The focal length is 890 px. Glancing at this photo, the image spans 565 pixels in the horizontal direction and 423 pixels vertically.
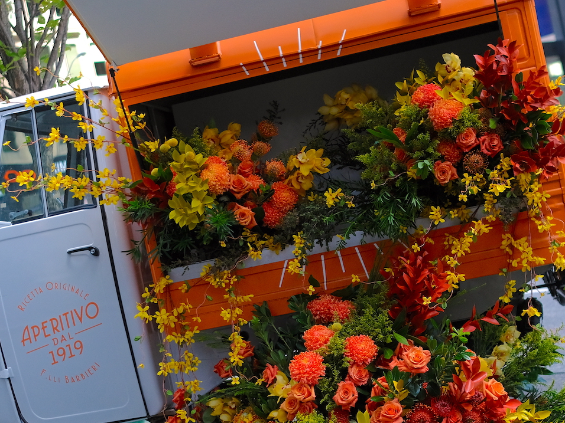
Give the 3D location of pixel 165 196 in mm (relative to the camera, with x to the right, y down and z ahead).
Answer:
(-609, -76, 4623)

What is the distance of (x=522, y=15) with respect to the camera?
14.8ft

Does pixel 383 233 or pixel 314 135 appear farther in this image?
pixel 314 135

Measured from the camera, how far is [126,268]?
4.97 meters

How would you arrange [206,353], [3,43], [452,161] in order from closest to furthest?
[452,161] < [206,353] < [3,43]

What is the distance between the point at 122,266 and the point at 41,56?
4111mm

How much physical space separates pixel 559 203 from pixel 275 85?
6.55 feet

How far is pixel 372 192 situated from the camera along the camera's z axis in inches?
176

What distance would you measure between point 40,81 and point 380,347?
15.7ft

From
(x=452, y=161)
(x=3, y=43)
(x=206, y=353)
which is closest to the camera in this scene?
(x=452, y=161)

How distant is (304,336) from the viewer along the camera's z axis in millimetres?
4326

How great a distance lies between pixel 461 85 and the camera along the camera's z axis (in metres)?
4.36

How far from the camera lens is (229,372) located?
4.62 metres

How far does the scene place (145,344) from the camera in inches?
197

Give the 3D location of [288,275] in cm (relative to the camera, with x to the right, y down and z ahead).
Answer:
(3, 34, 462)

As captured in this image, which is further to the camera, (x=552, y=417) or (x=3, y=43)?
(x=3, y=43)

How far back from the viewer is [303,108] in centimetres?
560

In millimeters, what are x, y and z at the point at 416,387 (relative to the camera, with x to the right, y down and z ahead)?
(630, 829, 4158)

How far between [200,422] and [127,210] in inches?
47.0

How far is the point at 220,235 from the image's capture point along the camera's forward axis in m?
4.50

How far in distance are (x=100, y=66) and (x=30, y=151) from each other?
888cm

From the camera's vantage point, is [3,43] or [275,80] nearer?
[275,80]

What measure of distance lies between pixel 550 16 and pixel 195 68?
21392mm
